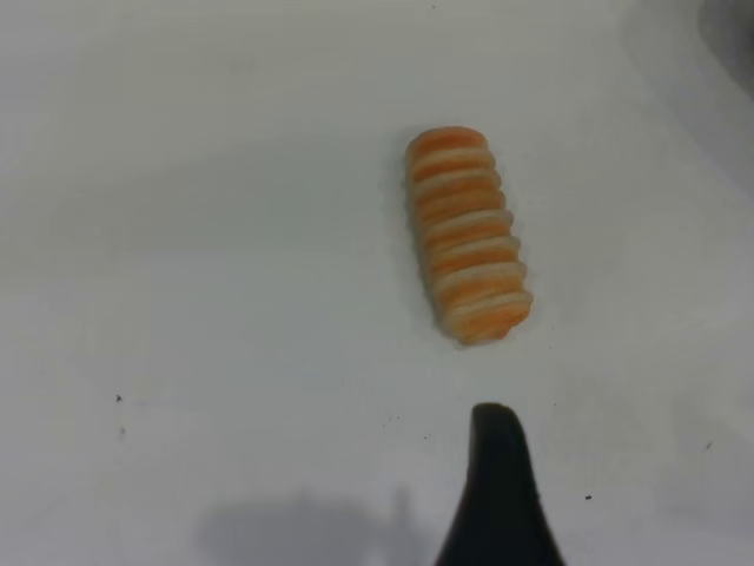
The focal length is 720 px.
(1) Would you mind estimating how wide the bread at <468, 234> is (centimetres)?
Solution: about 6.4 centimetres
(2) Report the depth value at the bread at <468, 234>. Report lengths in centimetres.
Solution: about 45.9 centimetres
